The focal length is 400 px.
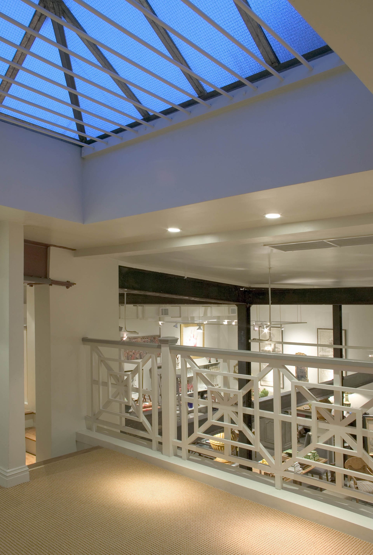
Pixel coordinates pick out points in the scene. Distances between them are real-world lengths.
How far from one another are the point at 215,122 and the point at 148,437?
101 inches

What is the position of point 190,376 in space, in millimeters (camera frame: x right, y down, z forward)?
(114, 2827, 11445)

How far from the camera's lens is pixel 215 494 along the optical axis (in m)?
2.79

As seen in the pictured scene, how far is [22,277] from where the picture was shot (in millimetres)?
3133

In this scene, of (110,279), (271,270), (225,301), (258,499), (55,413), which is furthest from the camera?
(225,301)

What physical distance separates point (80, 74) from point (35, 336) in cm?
251

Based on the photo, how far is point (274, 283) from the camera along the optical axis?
8062 mm

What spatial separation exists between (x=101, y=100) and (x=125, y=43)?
469 mm

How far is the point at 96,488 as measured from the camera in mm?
2959

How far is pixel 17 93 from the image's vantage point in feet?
8.32

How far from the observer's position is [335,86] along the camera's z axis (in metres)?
1.87

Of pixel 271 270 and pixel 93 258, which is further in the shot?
pixel 271 270

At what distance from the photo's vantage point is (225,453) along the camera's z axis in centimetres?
303

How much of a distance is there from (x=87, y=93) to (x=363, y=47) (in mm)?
2079

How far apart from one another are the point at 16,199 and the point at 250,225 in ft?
5.57

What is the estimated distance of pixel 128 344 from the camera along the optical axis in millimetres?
3682

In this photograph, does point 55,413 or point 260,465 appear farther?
point 55,413

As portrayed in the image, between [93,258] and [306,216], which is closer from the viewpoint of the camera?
[306,216]

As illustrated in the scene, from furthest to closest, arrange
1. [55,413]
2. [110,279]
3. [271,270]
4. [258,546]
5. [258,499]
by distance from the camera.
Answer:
[271,270] > [110,279] > [55,413] > [258,499] > [258,546]

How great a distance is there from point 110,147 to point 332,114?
154 cm

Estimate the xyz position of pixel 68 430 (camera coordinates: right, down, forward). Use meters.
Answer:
(-1.19, 1.54, 4.03)

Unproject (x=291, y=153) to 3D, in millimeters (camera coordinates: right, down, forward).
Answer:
(527, -625, 2016)

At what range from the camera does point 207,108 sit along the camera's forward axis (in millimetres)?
2281
